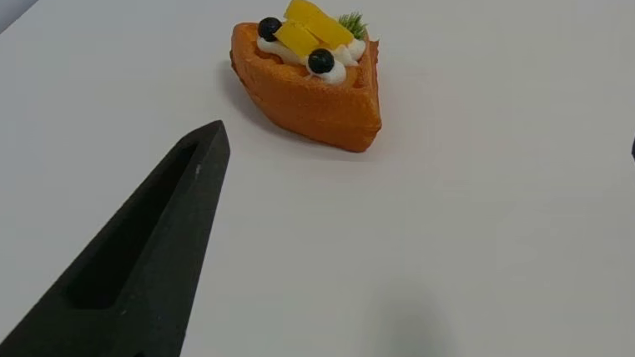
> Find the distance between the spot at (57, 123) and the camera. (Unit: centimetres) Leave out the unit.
31.2
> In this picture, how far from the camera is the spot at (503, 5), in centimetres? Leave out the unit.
39.2
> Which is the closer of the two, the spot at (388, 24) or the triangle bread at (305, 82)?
triangle bread at (305, 82)
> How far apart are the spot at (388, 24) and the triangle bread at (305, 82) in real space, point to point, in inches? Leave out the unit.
5.5
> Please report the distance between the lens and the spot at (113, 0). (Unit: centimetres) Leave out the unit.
42.0
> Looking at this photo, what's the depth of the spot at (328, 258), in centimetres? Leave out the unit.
23.2
